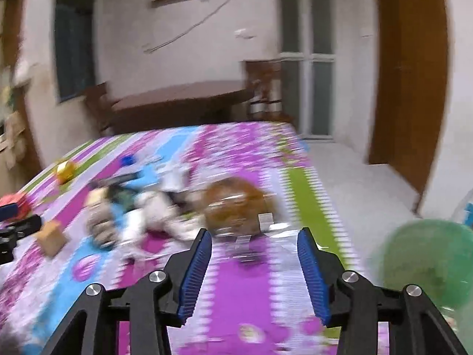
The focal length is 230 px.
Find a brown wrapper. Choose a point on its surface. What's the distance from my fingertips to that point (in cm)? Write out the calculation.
Where the fingertips would meet: pixel (256, 238), depth ≈ 12.9 cm
Brown wrapper: pixel (237, 208), depth ≈ 24.8 cm
Ahead = object depth - fingertip depth = 24.8 - 12.9 = 11.9 cm
Right of the fingertips ≈ -2.0 cm
Down from the fingertips ≈ -0.2 cm
Straight-line distance = √(ahead² + right² + down²) = √(11.9² + (-2.0)² + (-0.2)²) = 12.1 cm
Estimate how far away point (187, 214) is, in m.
0.296
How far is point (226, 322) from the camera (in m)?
0.160
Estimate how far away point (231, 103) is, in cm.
132.3
